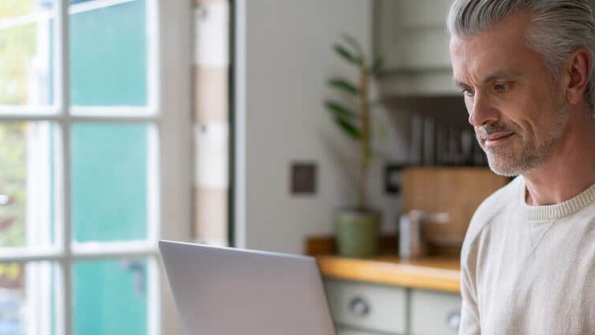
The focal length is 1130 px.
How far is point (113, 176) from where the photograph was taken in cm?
345

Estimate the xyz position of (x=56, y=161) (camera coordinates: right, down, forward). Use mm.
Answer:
(-695, -17, 3331)

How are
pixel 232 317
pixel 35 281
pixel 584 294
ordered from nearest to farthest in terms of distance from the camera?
pixel 232 317 → pixel 584 294 → pixel 35 281

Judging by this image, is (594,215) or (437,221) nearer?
(594,215)

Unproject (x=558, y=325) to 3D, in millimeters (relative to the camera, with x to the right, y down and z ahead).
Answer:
(401, 241, 1712)

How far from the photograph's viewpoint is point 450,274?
121 inches

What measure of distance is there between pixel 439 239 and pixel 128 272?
981mm

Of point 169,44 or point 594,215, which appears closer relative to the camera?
point 594,215

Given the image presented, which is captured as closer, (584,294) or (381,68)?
(584,294)

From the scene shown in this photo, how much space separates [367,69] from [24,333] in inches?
53.5

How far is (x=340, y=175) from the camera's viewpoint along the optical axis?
3719 millimetres

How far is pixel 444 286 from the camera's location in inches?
122

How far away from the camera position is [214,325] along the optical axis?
1.48 metres

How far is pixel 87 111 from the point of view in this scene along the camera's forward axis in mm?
3371

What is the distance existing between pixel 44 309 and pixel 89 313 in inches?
5.5

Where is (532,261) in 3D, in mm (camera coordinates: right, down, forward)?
(378, 151, 1799)

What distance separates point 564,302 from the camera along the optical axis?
67.5 inches

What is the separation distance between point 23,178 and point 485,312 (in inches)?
70.6

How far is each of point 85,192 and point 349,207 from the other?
87cm

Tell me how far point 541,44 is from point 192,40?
1993 mm

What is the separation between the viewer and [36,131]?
10.9 feet

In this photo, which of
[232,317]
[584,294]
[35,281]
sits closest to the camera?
[232,317]

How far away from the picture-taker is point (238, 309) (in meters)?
1.42
